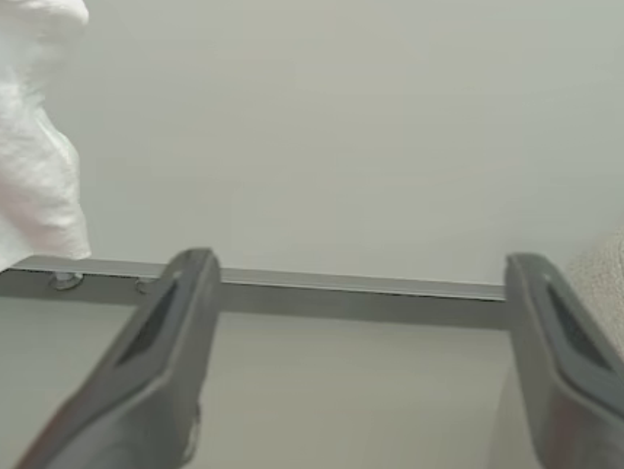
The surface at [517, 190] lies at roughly 69.3 centimetres from the camera.
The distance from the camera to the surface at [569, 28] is 60.2 centimetres.
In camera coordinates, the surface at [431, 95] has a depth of 64.8 centimetres.
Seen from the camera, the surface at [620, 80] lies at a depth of 62.2 centimetres.
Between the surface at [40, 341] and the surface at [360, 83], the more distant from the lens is the surface at [40, 341].
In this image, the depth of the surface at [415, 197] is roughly 71.1 centimetres.
